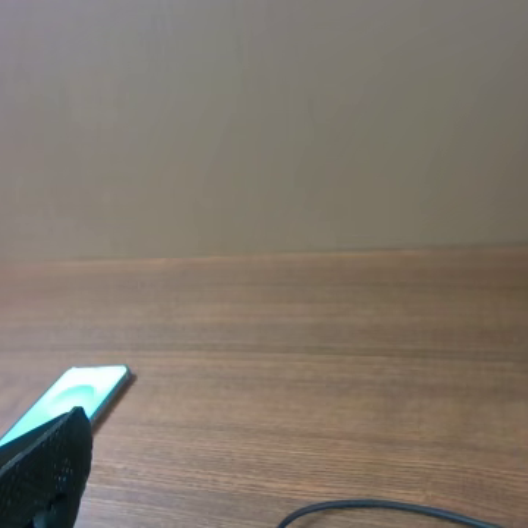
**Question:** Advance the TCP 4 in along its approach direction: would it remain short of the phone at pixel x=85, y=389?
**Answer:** Yes.

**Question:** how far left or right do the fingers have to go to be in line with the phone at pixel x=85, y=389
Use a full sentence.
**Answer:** Centering the tool tip on the phone at pixel x=85, y=389 calls for a sideways translation of 0.210 m to the left.

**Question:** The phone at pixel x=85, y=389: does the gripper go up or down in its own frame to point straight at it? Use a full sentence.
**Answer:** In the gripper's frame, the vertical direction toward the phone at pixel x=85, y=389 is down.

